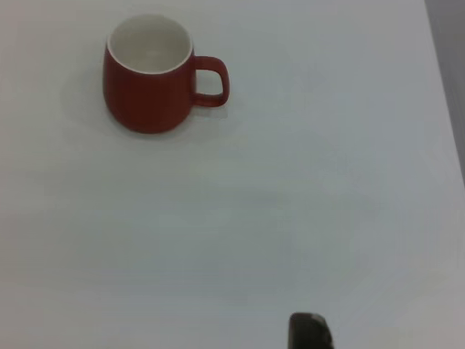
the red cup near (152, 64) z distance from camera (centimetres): 58.5
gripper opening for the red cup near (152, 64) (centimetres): 10.2
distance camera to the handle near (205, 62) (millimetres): 551
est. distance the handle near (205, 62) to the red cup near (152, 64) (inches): 2.6
